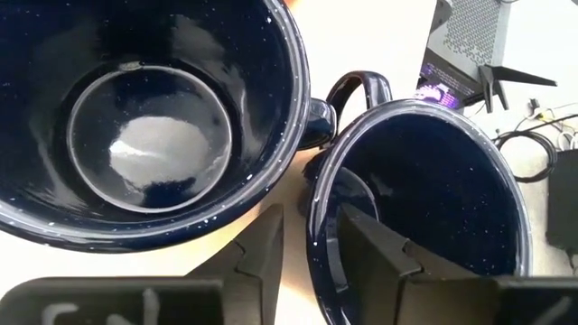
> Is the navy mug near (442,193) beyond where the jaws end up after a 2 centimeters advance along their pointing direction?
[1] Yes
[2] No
1
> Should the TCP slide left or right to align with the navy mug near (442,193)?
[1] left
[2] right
2
